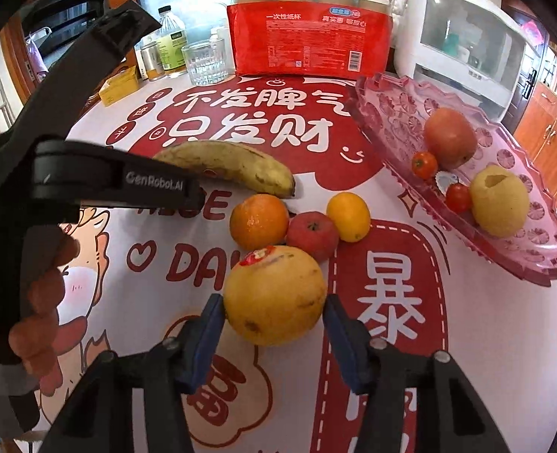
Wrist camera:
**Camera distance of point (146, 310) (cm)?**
13.9cm

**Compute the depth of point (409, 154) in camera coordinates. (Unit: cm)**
21.5cm

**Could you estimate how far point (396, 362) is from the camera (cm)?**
6.0cm

